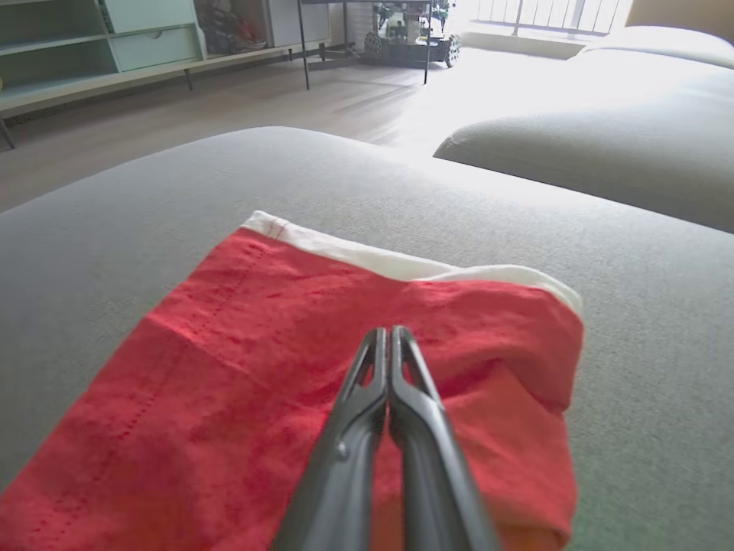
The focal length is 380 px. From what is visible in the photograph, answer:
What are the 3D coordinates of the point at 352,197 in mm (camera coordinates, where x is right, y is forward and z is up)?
(-12, 314, 64)

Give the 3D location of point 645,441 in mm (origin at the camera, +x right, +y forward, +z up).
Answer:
(110, 143, -66)

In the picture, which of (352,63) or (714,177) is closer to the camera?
(714,177)

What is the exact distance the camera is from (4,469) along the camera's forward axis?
16.1 centimetres

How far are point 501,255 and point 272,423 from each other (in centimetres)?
18.2

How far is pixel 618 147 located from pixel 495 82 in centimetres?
173.9

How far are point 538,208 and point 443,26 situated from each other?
235.7cm

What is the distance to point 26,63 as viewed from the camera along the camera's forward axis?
154.1 cm

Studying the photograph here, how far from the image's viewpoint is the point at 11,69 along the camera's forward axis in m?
1.52

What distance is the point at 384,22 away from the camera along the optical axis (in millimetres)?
2339

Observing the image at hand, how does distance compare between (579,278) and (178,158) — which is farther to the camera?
(178,158)

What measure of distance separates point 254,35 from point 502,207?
88.84 inches

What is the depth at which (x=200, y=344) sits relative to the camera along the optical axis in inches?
4.86

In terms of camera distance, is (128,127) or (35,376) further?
(128,127)

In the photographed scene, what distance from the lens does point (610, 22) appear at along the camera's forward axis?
2.23m

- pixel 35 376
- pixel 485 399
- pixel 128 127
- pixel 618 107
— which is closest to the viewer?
pixel 485 399

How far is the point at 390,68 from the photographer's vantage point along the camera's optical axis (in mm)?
2239

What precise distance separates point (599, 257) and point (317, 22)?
2.48m

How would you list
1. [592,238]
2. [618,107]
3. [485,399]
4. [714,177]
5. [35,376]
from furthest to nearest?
[618,107] → [714,177] → [592,238] → [35,376] → [485,399]

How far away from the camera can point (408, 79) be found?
6.671 ft

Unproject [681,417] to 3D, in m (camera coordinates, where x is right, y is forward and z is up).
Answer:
(0.131, 0.149, -0.059)

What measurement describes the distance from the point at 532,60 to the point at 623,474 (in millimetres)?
2753

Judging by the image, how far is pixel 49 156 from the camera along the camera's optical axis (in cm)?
139.6
